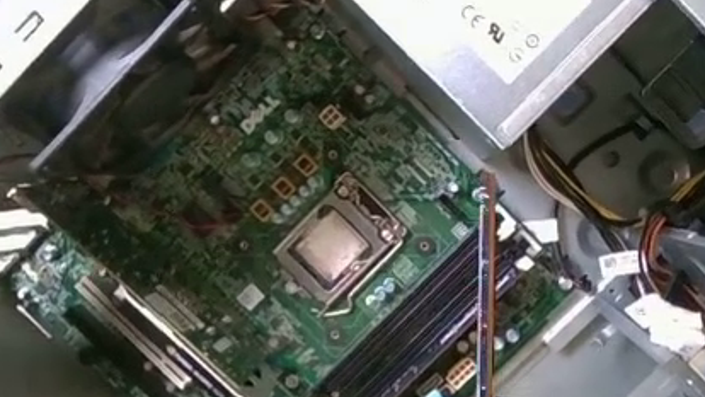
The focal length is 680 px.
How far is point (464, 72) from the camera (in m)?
0.245
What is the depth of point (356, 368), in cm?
39.7
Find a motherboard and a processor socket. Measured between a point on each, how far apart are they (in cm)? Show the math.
Motherboard: pixel (269, 281), depth ~ 39.9 cm
Processor socket: pixel (344, 239), depth ~ 39.0 cm
Offset in the image plane ~ 5.2 cm
Depth offset = 39.9 - 39.0 = 0.9 cm
Distance = sqrt(offset in the image plane**2 + depth offset**2) = sqrt(5.2**2 + 0.9**2) = 5.3 cm
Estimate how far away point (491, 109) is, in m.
0.246
